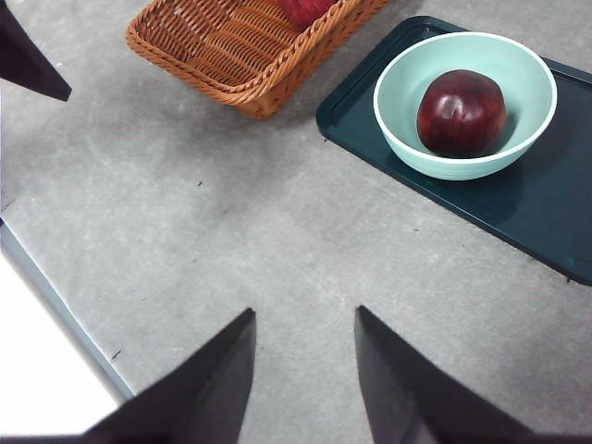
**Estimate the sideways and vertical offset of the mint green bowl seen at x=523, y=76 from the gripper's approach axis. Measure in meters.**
It's 0.160m to the right and 0.060m up in the gripper's frame.

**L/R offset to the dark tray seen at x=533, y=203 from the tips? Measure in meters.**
Looks like 0.166m to the right.

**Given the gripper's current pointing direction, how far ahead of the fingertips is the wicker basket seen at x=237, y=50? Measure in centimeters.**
Approximately 38.0cm.

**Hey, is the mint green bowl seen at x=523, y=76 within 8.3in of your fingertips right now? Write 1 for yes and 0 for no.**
0

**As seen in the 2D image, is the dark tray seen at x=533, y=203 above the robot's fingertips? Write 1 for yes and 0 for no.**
1.

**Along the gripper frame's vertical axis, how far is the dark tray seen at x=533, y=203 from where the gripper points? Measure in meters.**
For the arm to point straight at the dark tray seen at x=533, y=203, its up/down shift in the gripper's own frame is 0.026m down.

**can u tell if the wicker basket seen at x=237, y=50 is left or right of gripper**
I'd say left.

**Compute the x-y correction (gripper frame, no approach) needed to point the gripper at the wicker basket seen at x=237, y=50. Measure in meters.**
The sideways and vertical offset from the gripper's axis to the wicker basket seen at x=237, y=50 is 0.071m to the left and 0.080m up.

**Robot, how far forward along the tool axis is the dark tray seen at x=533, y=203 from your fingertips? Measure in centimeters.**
Close to 18.3cm.

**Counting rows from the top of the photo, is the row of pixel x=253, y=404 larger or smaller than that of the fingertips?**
The row number is larger for pixel x=253, y=404.

